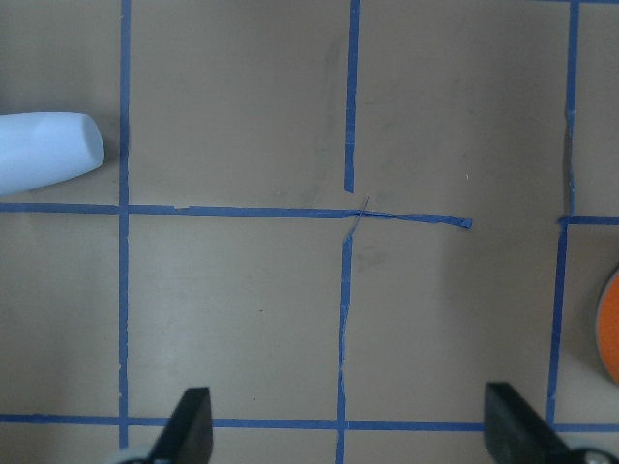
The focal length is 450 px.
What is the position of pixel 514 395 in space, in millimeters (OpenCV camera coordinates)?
(60, 48, 133)

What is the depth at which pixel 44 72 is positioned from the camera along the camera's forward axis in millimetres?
478

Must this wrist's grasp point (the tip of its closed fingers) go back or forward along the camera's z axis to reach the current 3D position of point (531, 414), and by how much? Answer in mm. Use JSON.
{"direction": "back", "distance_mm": 38}

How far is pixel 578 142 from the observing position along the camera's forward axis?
0.486 metres

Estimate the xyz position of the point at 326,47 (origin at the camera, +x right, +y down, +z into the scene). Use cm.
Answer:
(1.7, -19.8, 47.7)

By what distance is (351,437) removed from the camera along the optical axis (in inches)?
19.88

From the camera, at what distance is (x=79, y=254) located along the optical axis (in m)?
0.490

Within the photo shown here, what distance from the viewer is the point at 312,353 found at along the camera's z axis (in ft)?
1.635

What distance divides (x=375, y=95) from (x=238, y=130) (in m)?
0.152

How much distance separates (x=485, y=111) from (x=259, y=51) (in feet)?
0.819

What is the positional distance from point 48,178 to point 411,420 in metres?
0.460

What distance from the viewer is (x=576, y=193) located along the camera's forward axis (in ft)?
1.609

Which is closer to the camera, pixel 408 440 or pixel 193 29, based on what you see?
pixel 193 29

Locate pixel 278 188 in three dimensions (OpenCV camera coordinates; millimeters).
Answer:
(-35, -49, 486)

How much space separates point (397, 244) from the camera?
0.492m

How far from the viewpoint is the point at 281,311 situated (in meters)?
0.495

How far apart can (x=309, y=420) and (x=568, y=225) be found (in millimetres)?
359

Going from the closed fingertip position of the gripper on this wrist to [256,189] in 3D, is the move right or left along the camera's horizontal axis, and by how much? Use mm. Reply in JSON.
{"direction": "left", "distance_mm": 71}

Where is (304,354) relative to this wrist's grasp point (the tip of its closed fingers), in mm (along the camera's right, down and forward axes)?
(-20, 76, 338)

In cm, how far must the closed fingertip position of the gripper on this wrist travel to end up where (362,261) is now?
33.6

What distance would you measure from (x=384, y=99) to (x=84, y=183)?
336mm

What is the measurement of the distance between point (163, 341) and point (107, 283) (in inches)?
3.48

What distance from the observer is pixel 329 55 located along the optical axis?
47.8 cm
